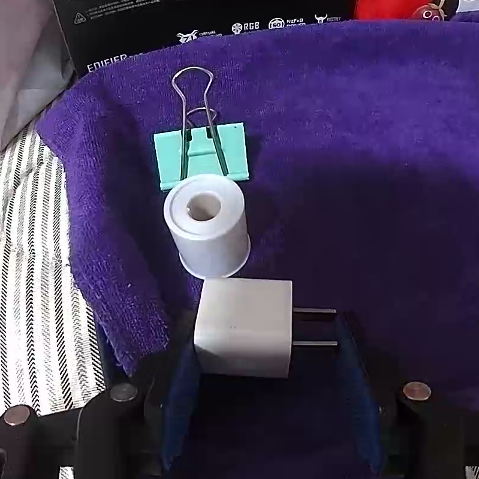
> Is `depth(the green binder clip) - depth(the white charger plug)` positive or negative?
positive
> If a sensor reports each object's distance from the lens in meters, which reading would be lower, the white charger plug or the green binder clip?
the white charger plug
